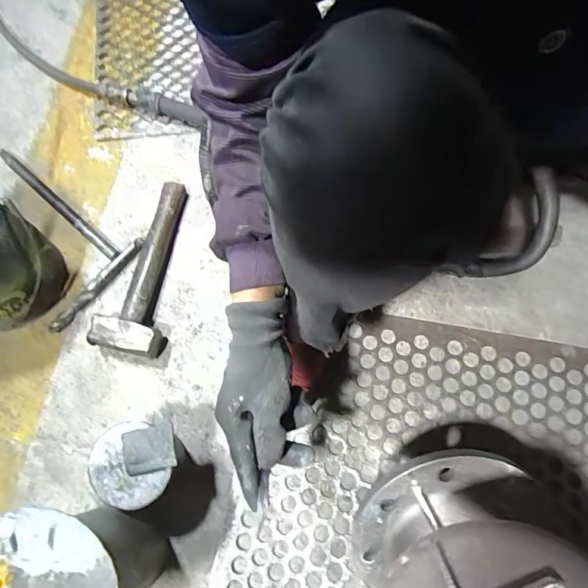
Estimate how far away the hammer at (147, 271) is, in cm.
61.1
